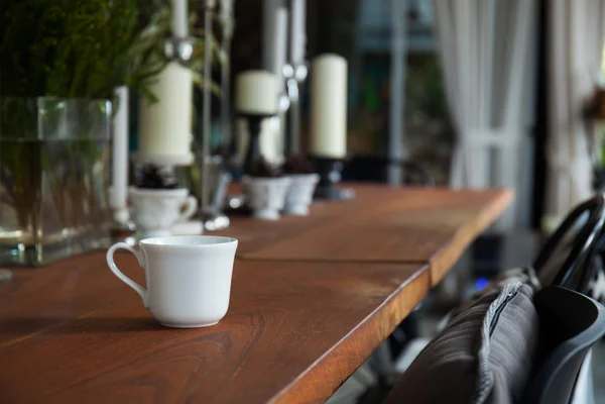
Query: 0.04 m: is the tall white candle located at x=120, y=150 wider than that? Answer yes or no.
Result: No
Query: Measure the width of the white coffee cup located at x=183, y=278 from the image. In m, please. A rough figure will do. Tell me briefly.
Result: Best guess: 0.1 m.
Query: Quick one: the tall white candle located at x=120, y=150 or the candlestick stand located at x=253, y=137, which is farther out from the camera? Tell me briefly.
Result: Probably the candlestick stand.
